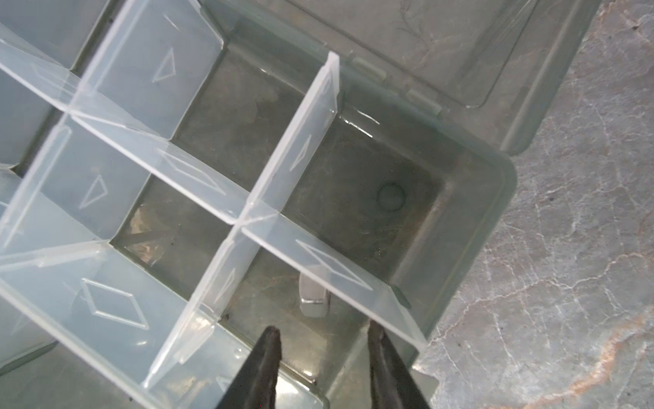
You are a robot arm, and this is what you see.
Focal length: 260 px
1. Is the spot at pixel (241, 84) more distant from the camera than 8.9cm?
Yes.
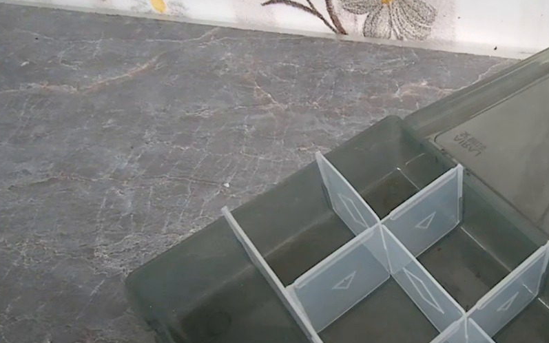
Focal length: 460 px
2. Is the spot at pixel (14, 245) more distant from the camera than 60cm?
No.
